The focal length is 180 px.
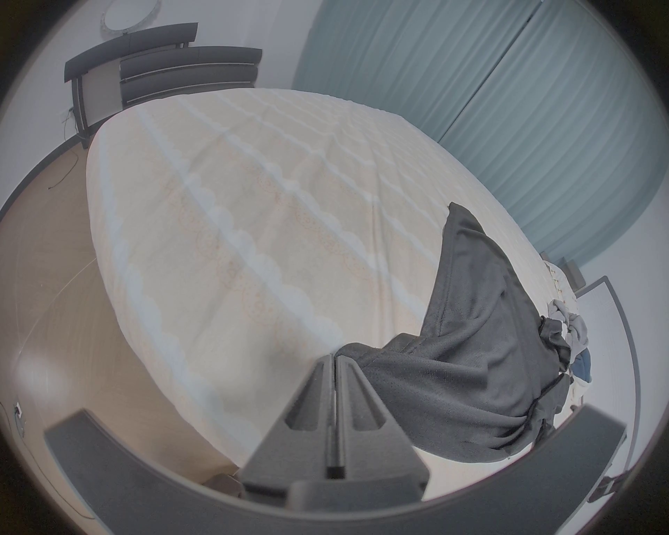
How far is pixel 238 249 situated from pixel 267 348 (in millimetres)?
68

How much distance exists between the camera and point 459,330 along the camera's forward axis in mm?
142

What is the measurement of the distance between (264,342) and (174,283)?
6.7cm

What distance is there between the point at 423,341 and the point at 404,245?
9.8 cm

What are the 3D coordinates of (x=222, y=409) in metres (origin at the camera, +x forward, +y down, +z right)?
(0.070, 0.076, -0.059)

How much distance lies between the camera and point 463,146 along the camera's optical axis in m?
1.024

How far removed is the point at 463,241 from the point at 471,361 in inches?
6.81

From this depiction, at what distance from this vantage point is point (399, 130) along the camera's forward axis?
0.563 m

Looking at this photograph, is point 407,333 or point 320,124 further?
point 320,124

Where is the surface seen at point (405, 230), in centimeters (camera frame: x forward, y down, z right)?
(19.9, -4.2, 8.4)

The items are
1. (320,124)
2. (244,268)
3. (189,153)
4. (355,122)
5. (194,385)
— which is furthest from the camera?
(355,122)

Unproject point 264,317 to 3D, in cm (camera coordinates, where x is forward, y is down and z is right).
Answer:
(10.1, 3.0, -4.1)

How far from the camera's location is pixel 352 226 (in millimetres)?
167

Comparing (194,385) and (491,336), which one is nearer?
(194,385)

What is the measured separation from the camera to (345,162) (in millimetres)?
229

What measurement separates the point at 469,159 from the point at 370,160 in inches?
55.82

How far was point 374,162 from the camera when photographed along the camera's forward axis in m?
0.266

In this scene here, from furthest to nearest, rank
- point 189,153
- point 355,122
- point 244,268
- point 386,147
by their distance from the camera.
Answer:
point 355,122 → point 386,147 → point 189,153 → point 244,268

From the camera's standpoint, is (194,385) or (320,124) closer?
(194,385)

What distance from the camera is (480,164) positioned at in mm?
1022

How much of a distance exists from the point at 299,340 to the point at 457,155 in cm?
166.7

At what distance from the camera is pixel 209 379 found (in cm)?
7.5

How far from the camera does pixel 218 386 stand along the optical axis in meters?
0.075
